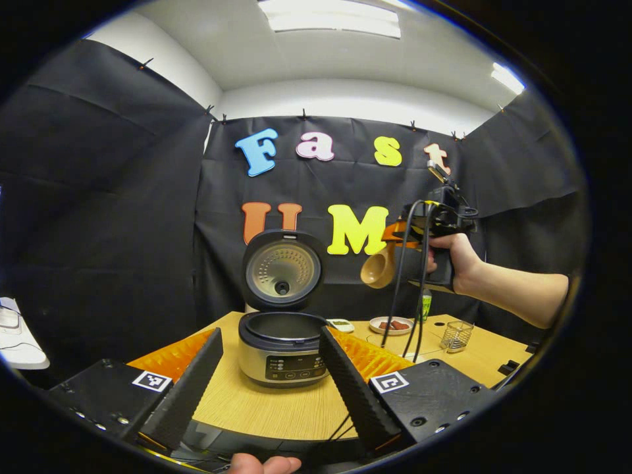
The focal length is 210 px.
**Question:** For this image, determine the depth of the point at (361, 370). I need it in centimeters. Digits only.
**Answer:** 8.5

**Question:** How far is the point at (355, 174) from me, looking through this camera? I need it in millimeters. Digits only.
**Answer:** 1092

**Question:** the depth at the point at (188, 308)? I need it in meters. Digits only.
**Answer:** 0.888

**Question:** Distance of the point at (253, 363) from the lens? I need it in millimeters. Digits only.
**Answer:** 306

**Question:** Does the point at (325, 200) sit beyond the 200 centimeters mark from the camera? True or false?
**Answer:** false

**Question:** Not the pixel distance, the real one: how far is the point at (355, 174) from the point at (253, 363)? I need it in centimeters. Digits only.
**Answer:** 107.1

